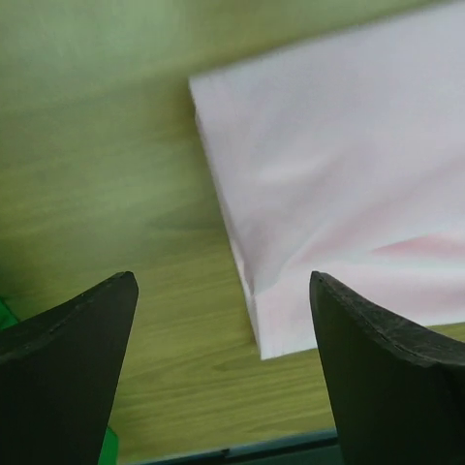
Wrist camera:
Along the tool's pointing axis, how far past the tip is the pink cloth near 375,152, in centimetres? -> 8.4 cm in the pointing direction.
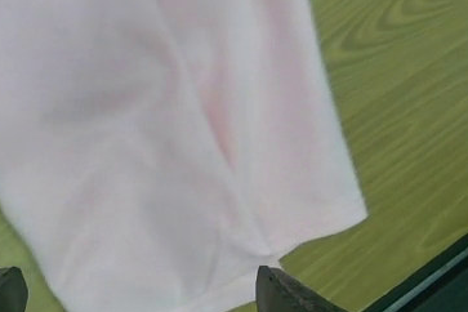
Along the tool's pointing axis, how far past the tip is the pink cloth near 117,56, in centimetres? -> 15.4 cm in the pointing direction.
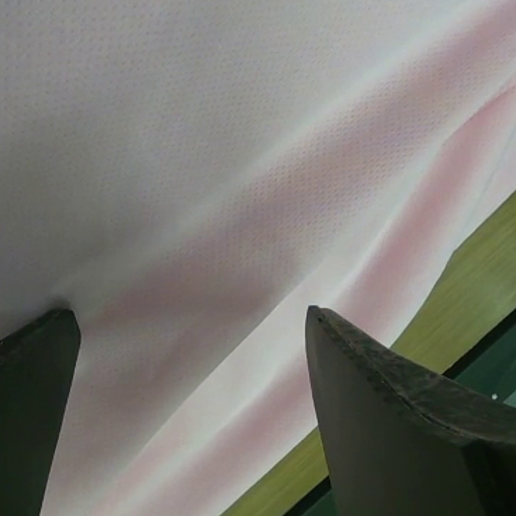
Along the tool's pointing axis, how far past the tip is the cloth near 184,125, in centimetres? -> 2.5 cm in the pointing direction.
